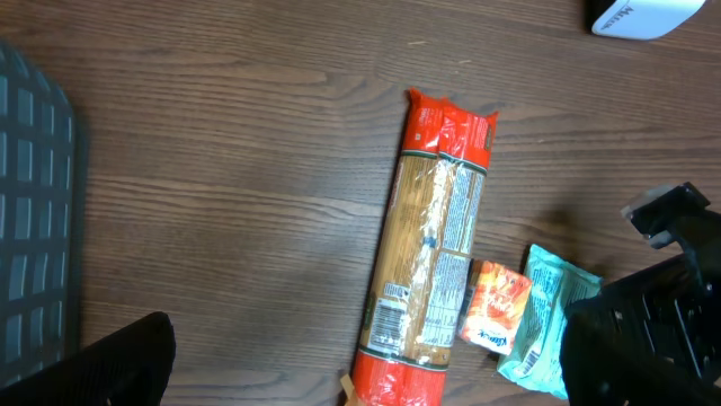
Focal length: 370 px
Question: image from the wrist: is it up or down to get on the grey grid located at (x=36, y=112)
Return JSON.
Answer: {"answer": "up"}

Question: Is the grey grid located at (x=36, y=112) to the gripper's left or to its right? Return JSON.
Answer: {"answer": "left"}

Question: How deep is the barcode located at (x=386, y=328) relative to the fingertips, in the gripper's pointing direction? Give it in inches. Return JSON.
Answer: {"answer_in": 6.5}

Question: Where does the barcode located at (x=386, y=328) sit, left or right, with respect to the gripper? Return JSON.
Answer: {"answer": "right"}

